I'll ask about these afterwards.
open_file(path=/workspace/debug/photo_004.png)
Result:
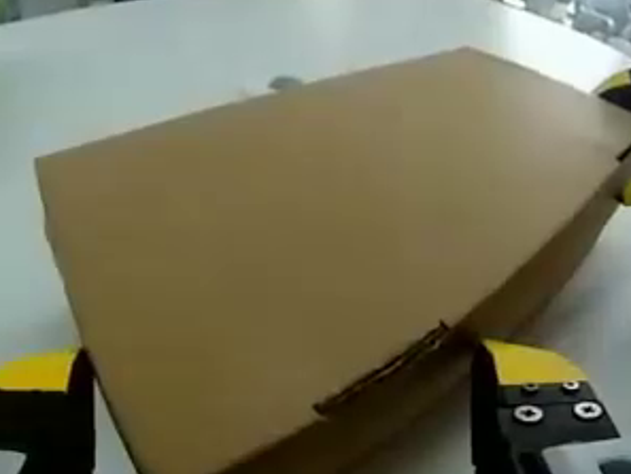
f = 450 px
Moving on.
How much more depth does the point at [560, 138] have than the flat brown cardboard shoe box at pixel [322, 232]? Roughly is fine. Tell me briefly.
Something like 0.05 metres.

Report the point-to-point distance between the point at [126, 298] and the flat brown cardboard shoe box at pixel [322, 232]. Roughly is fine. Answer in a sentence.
It comes to 0.06 metres.

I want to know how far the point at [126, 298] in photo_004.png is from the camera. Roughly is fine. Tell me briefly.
0.11 metres.

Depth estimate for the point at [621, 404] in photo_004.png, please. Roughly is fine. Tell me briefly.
About 0.18 metres.

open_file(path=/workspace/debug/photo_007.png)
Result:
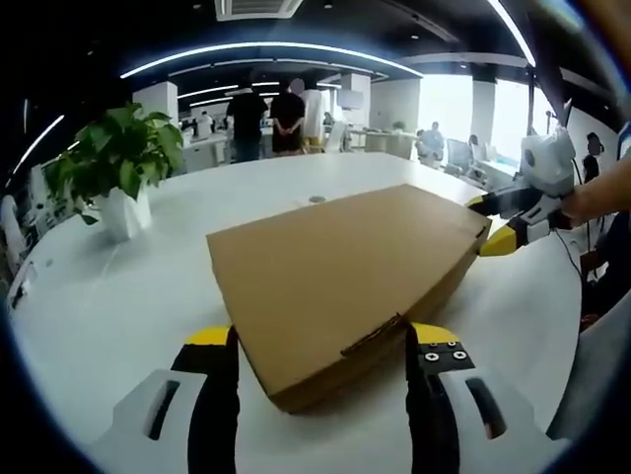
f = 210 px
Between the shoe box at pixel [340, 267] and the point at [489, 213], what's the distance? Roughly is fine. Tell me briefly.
Straight line: 0.24 metres.

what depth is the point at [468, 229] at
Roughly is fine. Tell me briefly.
Roughly 0.18 metres.

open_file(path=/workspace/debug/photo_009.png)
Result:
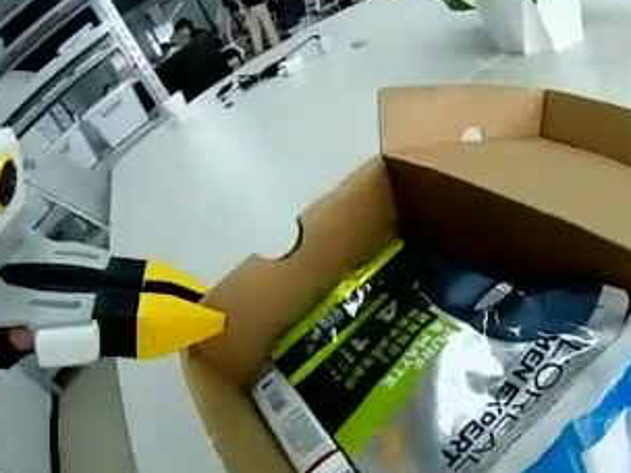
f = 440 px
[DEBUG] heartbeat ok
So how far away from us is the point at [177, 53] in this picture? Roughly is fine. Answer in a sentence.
Its depth is about 2.37 metres.

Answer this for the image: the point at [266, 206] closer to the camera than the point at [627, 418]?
no

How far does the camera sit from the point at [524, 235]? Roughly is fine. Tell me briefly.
Depth: 0.17 metres.

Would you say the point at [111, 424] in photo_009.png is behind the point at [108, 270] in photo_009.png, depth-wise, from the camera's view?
yes

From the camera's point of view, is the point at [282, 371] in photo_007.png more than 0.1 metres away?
no

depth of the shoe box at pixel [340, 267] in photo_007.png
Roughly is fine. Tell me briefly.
Around 0.13 metres.

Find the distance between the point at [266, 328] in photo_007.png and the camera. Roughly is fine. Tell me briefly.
Looks like 0.09 metres.

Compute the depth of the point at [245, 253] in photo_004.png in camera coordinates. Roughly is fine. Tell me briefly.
Depth: 0.12 metres.

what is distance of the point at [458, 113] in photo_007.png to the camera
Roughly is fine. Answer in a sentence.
The point at [458, 113] in photo_007.png sits about 3.53 metres away.

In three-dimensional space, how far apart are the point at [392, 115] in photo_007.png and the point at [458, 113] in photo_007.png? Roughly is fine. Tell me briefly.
Estimated: 1.98 metres.

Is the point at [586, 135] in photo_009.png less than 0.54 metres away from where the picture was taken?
yes

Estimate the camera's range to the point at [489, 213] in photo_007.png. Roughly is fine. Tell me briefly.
Roughly 0.22 metres from the viewpoint.

